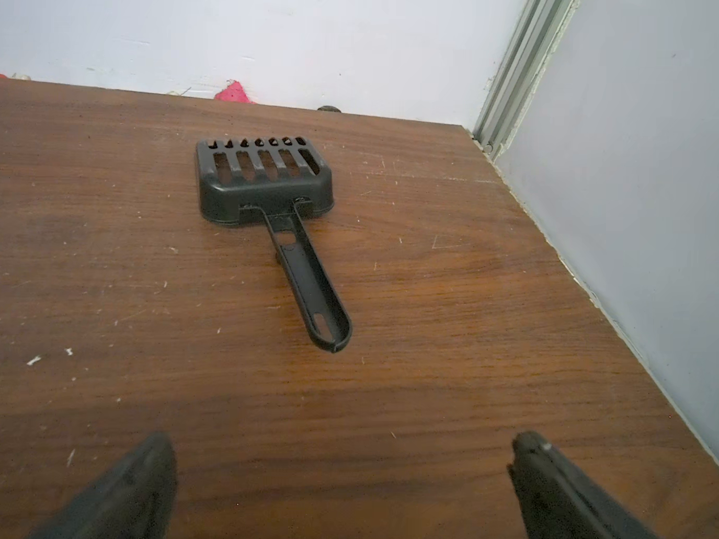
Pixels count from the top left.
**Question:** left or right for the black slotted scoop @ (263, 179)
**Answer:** Left.

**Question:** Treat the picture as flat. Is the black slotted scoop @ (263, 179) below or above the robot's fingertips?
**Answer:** Above.

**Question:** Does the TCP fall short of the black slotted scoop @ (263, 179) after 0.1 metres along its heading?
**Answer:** Yes.

